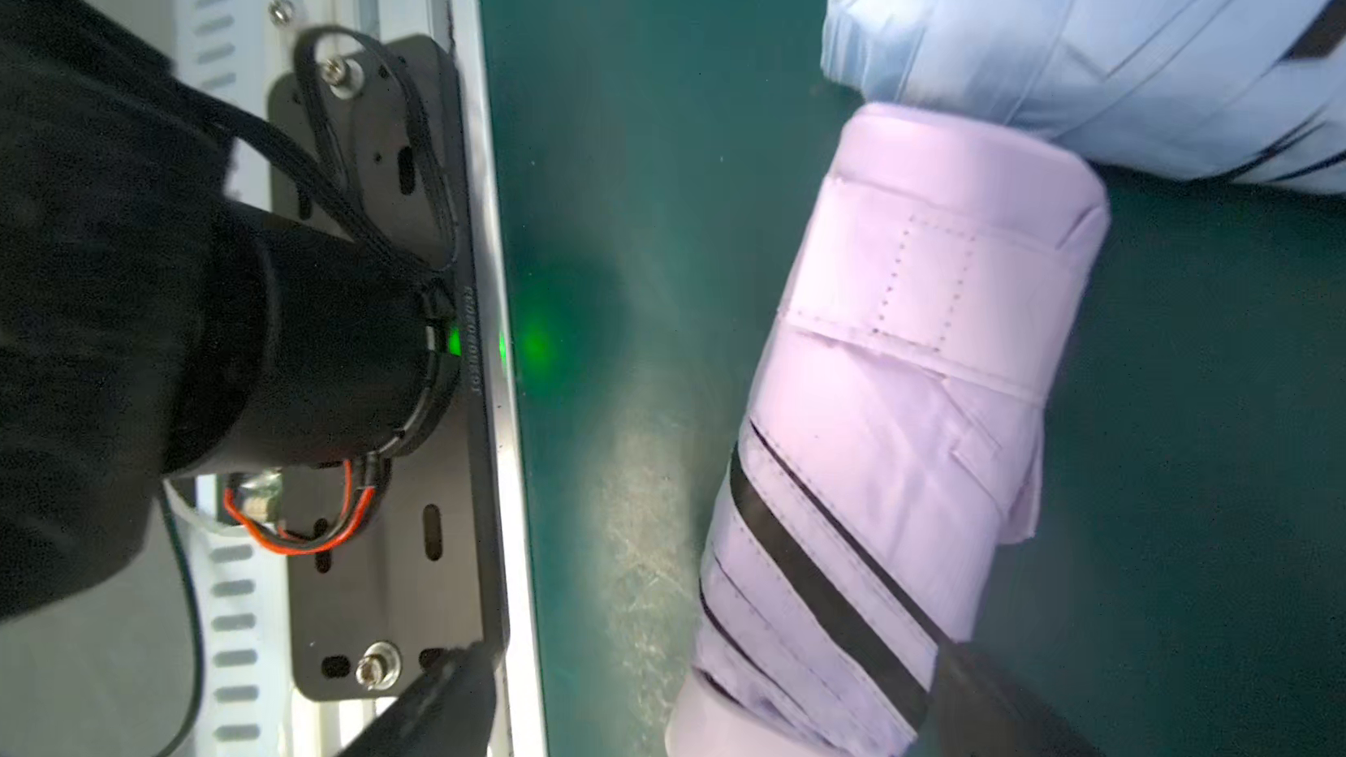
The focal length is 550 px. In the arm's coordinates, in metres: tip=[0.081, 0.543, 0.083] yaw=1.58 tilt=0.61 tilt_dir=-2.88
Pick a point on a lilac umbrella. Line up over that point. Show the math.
Lilac umbrella: pixel (896, 420)
Where the gripper would land: (726, 642)
Gap right in the picture ≈ 0.036 m
Gap up in the picture ≈ 0.046 m
Picture right, in the arm's axes = (cos(yaw), sin(yaw)) = (cos(1.58), sin(1.58)) = (-0.009, 1.000)
Picture up, in the arm's axes = (-sin(yaw), cos(yaw)) = (-1.000, -0.009)
Move = gap right * picture right + gap up * picture up = 0.036 * (-0.009, 1.000) + 0.046 * (-1.000, -0.009) = (-0.046, 0.036) m
New position = tip + move = (0.081, 0.543) + (-0.046, 0.036) = (0.035, 0.579) m
Length of the move = sqrt((-0.046)^2 + 0.036^2) = 0.058 m
Lined up before moving (within 0.02 m)? 0.058 >= 0.02, so no
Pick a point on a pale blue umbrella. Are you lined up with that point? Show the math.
Pale blue umbrella: pixel (1148, 43)
Where the gripper would land: (726, 642)
Gap right in the picture ≈ 0.091 m
Gap up in the picture ≈ 0.121 m
Picture right, in the arm's axes = (cos(yaw), sin(yaw)) = (cos(1.58), sin(1.58)) = (-0.009, 1.000)
Picture up, in the arm's axes = (-sin(yaw), cos(yaw)) = (-1.000, -0.009)
Move = gap right * picture right + gap up * picture up = 0.091 * (-0.009, 1.000) + 0.121 * (-1.000, -0.009) = (-0.122, 0.090) m
New position = tip + move = (0.081, 0.543) + (-0.122, 0.090) = (-0.041, 0.633) m
Length of the move = sqrt((-0.122)^2 + 0.090^2) = 0.152 m
Lined up (within 0.02 m)? 0.152 >= 0.02, so no
